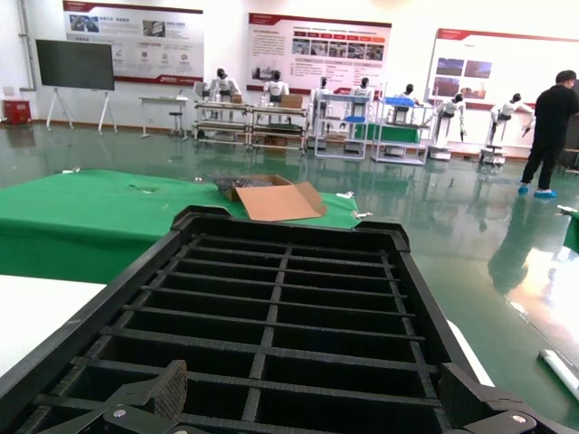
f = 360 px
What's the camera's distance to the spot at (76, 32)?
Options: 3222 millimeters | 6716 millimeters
6716 millimeters
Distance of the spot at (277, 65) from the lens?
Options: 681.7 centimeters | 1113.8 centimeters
681.7 centimeters
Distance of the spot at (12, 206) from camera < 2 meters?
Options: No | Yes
Yes
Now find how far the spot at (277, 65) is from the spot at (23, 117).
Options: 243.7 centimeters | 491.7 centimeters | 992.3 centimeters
491.7 centimeters
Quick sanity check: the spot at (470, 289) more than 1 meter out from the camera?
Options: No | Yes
Yes
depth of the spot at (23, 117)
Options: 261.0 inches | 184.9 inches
261.0 inches
